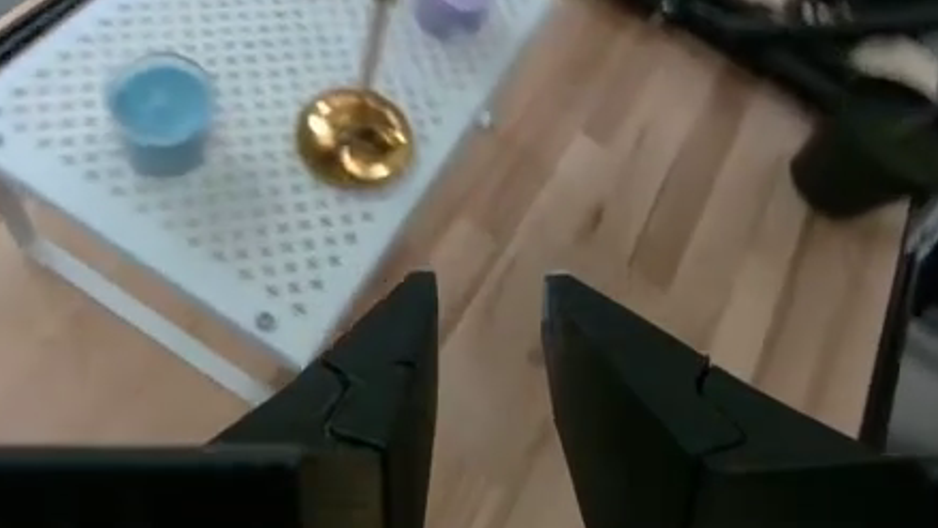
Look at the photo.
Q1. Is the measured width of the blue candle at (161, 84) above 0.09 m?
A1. No

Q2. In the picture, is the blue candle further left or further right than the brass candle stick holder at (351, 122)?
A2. Left

